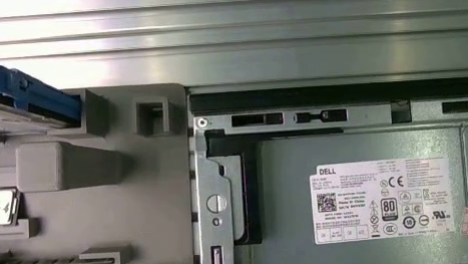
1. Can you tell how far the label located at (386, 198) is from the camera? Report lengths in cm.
Around 21.7 cm.
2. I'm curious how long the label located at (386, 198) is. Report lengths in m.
Around 0.077 m.
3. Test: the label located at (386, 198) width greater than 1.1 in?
Yes.
